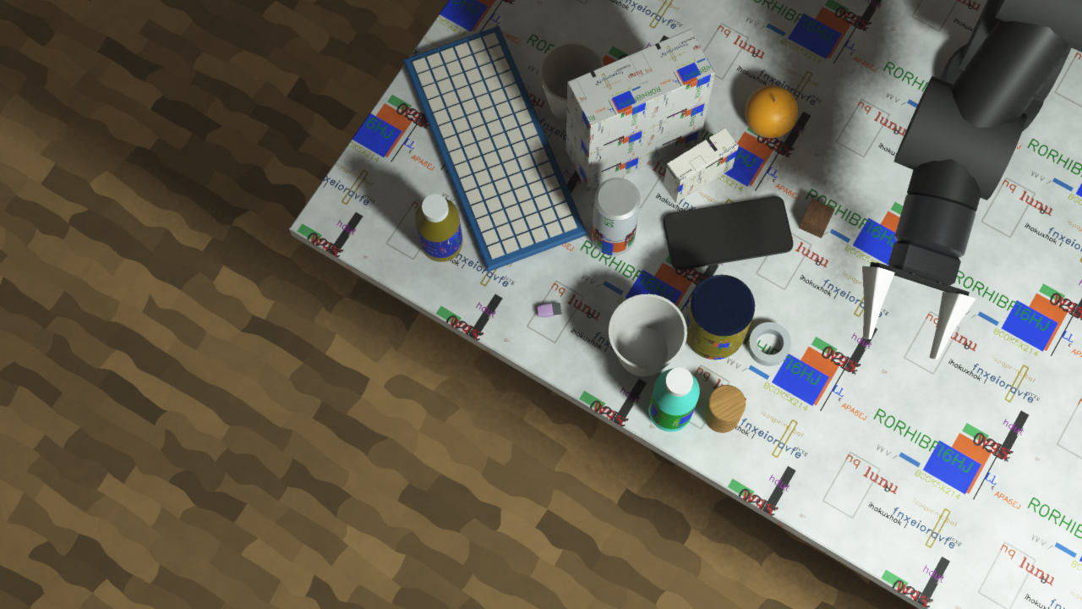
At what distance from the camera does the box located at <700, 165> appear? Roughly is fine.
6 feet
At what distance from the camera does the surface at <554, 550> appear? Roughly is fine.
9 feet
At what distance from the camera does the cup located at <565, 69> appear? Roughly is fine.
7 feet
